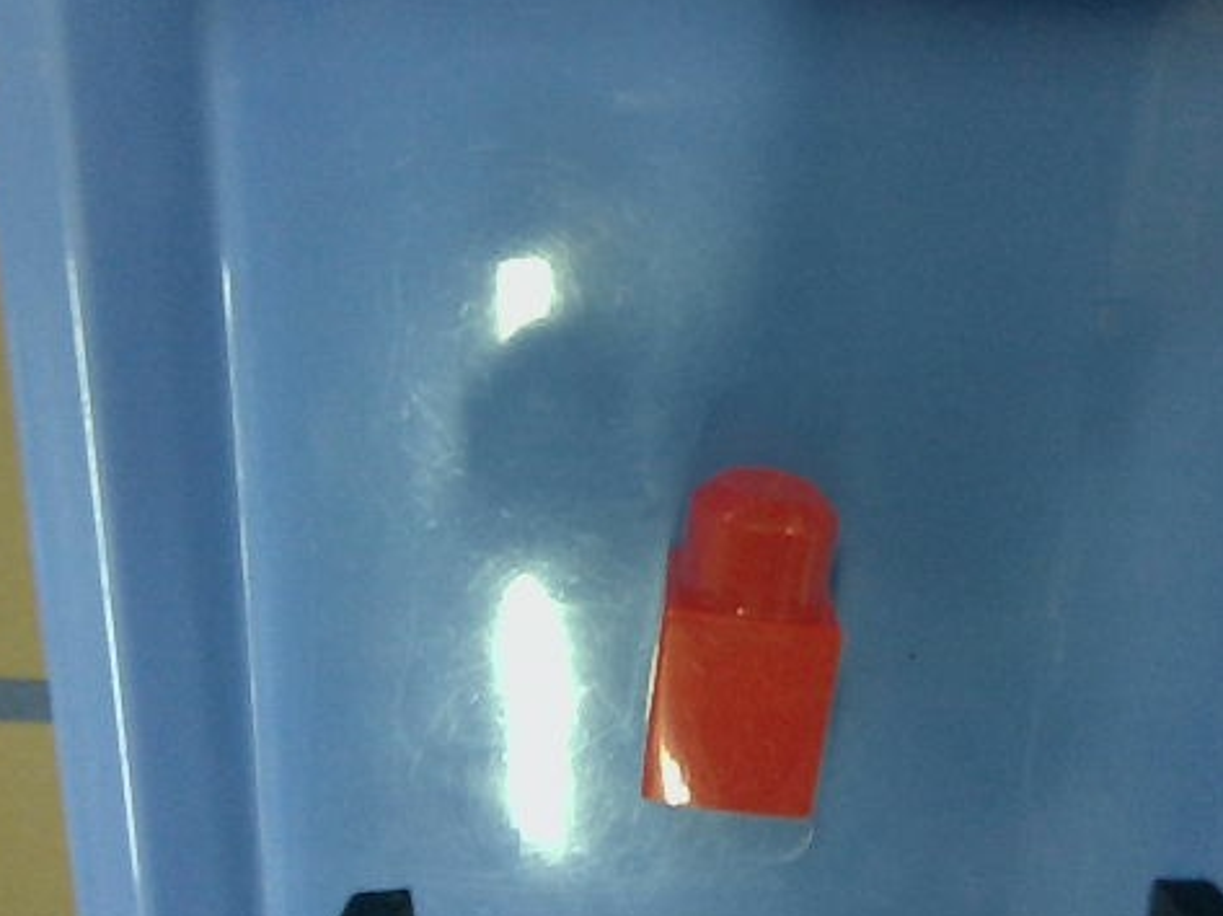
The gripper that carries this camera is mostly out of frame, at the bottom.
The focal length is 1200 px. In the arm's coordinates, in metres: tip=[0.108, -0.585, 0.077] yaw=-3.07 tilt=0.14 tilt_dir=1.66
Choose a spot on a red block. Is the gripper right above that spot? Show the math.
Red block: pixel (743, 671)
Spot straight below the gripper: (754, 740)
Offset right in the picture ≈ -0.002 m
Offset up in the picture ≈ 0.013 m
Picture right, in the arm's axes = (cos(yaw), sin(yaw)) = (cos(-3.07), sin(-3.07)) = (-0.997, -0.072)
Picture up, in the arm's axes = (-sin(yaw), cos(yaw)) = (0.072, -0.997)
Move = offset right × picture right + offset up × picture up = -0.002 × (-0.997, -0.072) + 0.013 × (0.072, -0.997) = (0.003, -0.013) m
New position = tip + move = (0.108, -0.585) + (0.003, -0.013) = (0.111, -0.598) m
Distance to move = √(0.003² + (-0.013)²) = 0.013 m
Lined up (within 0.02 m)? 0.013 < 0.02, so yes
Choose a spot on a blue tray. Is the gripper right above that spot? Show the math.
Blue tray: pixel (84, 500)
Spot straight below the gripper: (754, 740)
Offset right in the picture ≈ -0.111 m
Offset up in the picture ≈ 0.045 m
Picture right, in the arm's axes = (cos(yaw), sin(yaw)) = (cos(-3.07), sin(-3.07)) = (-0.997, -0.072)
Picture up, in the arm's axes = (-sin(yaw), cos(yaw)) = (0.072, -0.997)
Move = offset right × picture right + offset up × picture up = -0.111 × (-0.997, -0.072) + 0.045 × (0.072, -0.997) = (0.114, -0.037) m
New position = tip + move = (0.108, -0.585) + (0.114, -0.037) = (0.222, -0.622) m
Distance to move = √(0.114² + (-0.037)²) = 0.120 m
Lined up (within 0.02 m)? 0.120 ≥ 0.02, so no
